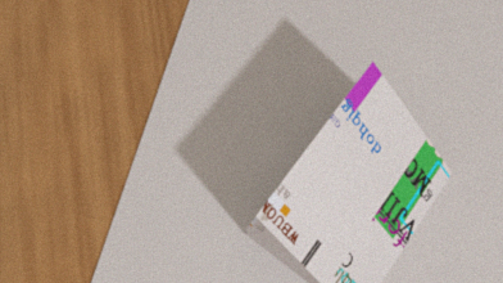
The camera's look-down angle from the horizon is 72°.
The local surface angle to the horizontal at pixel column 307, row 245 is 34°.
